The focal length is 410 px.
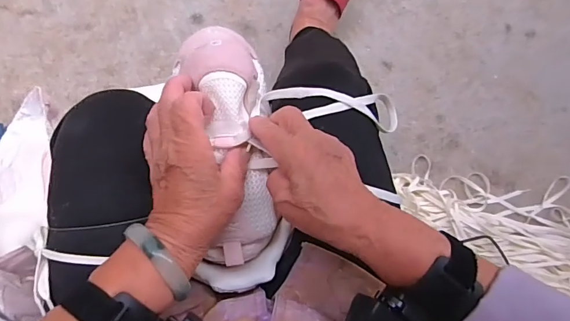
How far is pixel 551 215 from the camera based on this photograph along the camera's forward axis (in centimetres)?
83.6

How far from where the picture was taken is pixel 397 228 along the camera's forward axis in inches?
10.92

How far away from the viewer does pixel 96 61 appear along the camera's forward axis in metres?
0.770

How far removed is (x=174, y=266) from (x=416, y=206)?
556 mm

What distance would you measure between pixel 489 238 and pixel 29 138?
0.779 m

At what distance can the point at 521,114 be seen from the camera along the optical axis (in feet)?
2.745

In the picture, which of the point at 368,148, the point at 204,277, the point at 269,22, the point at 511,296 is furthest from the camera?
the point at 269,22

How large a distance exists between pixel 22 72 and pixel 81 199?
20.39 inches

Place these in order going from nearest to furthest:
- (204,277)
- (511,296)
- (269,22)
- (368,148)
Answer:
(511,296) < (204,277) < (368,148) < (269,22)

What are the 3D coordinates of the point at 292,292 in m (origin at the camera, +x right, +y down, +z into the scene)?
(0.007, 0.123, 0.381)

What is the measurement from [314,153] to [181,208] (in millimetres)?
104

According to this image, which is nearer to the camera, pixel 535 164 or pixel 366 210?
pixel 366 210

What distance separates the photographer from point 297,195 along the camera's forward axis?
292 mm

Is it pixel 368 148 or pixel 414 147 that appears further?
pixel 414 147

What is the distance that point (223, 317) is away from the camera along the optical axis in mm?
329

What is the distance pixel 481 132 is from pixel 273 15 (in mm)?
485

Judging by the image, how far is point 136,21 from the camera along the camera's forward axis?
0.777 m

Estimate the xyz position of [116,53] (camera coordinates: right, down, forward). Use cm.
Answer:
(-31.5, -20.1, 76.9)

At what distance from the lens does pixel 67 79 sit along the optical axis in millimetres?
766

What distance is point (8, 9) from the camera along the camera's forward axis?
753mm

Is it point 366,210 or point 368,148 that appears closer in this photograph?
point 366,210

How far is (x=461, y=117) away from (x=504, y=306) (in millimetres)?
632

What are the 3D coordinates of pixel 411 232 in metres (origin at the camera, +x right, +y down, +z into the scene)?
(0.085, 0.048, 0.275)
